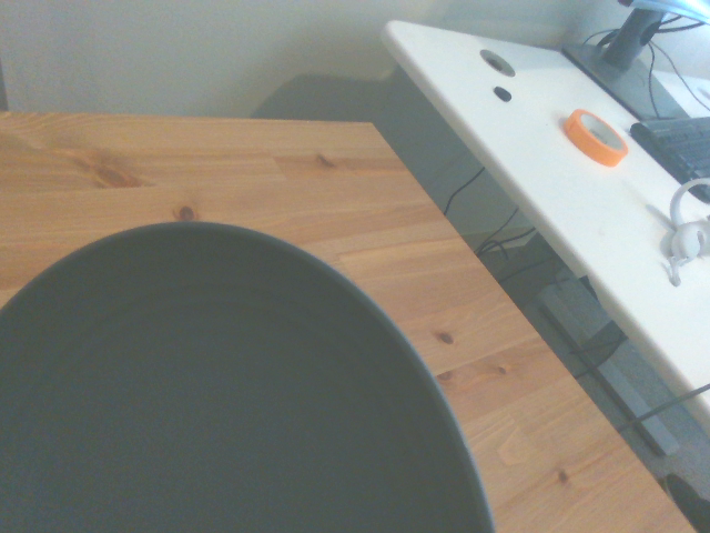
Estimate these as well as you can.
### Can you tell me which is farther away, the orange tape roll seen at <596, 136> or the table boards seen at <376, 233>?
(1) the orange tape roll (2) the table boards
1

